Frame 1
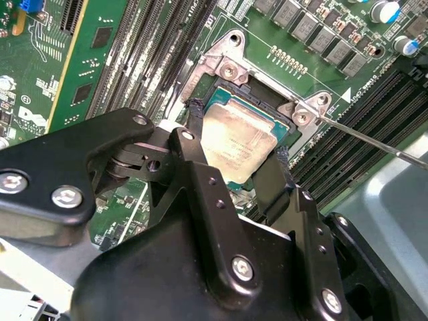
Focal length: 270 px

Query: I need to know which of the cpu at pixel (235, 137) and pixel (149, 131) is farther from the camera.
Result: the cpu at pixel (235, 137)
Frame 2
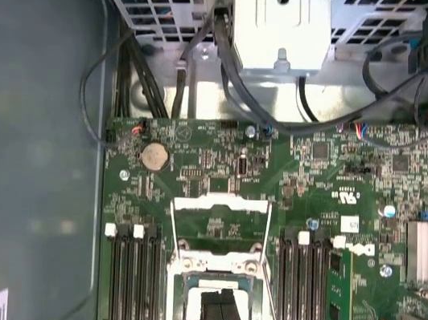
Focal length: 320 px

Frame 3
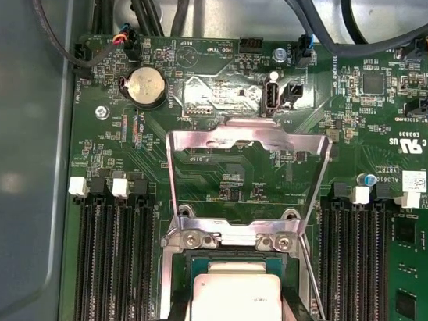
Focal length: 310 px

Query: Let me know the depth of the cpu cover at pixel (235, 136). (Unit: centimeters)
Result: 16.1 centimetres
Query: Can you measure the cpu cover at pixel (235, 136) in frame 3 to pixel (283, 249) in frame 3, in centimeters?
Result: 6.3 centimetres
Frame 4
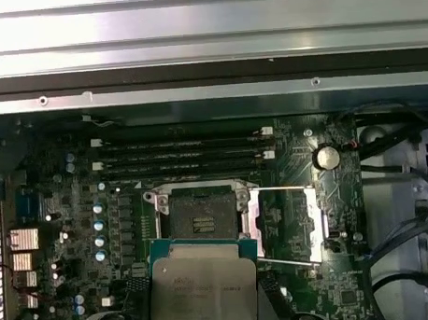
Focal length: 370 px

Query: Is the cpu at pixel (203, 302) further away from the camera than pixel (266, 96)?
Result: no
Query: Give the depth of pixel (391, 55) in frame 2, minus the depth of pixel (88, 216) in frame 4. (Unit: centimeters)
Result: -6.2 centimetres
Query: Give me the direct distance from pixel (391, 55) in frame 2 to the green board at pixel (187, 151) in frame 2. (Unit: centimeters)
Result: 18.0 centimetres
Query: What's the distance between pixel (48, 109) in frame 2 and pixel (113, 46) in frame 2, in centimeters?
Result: 8.4 centimetres
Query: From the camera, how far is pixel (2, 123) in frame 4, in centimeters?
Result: 23.5 centimetres
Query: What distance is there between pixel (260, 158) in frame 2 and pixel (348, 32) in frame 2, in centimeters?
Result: 10.9 centimetres
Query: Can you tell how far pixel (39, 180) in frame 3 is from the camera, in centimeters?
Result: 14.3 centimetres
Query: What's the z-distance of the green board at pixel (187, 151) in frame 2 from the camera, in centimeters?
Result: 24.2 centimetres
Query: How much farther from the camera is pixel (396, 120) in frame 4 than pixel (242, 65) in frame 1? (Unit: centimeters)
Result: 23.4 centimetres
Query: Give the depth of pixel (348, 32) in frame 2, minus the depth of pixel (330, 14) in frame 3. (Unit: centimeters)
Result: 4.6 centimetres
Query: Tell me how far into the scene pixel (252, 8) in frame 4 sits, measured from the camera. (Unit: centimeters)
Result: 36.1 centimetres
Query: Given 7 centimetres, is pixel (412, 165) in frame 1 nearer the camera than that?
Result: no
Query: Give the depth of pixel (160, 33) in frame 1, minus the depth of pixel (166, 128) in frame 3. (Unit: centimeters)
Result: -4.3 centimetres
